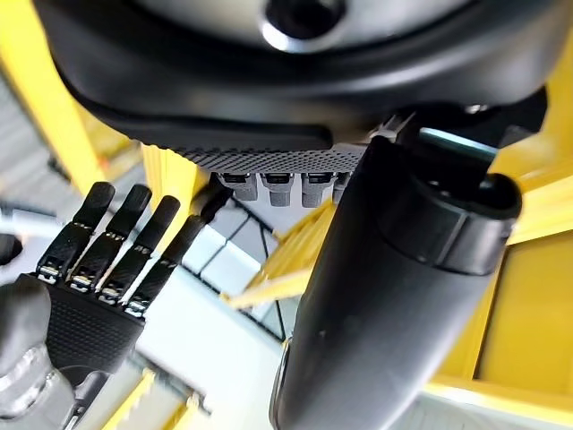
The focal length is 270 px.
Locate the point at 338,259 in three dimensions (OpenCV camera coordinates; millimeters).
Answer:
(9, 8, 65)

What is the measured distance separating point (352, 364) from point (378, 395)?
1.2 cm

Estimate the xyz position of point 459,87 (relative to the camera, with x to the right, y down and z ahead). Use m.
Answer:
(0.025, -0.022, 0.043)

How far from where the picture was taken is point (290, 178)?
0.435 feet

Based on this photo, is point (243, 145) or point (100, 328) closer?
point (243, 145)

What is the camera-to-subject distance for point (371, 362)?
0.067m

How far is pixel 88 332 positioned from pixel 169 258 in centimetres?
7.4

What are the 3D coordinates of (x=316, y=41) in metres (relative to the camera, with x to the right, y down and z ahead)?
(0.003, -0.028, 0.041)

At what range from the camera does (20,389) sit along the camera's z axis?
0.441 feet

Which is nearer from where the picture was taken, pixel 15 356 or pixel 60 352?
pixel 15 356

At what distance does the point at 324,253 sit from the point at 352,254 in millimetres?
12

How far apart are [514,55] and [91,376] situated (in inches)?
10.87

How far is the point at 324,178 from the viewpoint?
132mm

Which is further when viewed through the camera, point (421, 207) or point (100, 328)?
point (100, 328)

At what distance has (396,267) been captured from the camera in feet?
0.186

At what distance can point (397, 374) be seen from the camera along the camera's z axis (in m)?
0.067

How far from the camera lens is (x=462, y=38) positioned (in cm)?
3.8

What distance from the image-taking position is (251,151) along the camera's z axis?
7.8cm

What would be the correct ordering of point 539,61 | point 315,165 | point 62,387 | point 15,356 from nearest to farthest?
point 539,61, point 315,165, point 15,356, point 62,387

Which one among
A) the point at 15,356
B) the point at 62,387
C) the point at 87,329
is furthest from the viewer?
the point at 87,329

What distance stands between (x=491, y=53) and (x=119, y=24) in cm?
5.5

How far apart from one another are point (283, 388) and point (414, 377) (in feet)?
0.149

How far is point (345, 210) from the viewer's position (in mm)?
64
